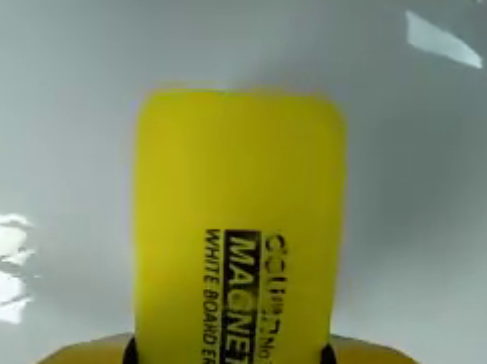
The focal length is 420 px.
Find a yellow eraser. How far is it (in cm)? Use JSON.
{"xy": [240, 169], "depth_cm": 9.4}
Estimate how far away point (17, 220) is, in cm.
17.8
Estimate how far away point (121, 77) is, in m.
0.187
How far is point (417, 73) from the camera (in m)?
0.206
